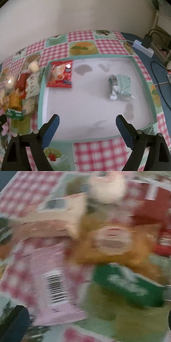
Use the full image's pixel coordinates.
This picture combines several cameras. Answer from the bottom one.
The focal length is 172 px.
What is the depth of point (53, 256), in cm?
20.0
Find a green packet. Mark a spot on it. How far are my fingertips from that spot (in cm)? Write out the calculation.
Where the fingertips would meet: at (97, 304), depth ~ 13.1 cm
Green packet: at (127, 286), depth ~ 16.8 cm
Ahead = object depth - fingertip depth = 16.8 - 13.1 = 3.7 cm
Right of the fingertips ~ 3.0 cm
Down from the fingertips ~ -0.8 cm
Distance = sqrt(ahead**2 + right**2 + down**2) = sqrt(3.7**2 + 3.0**2 + (-0.8)**2) = 4.8 cm
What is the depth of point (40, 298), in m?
0.180
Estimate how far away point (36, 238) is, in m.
0.254
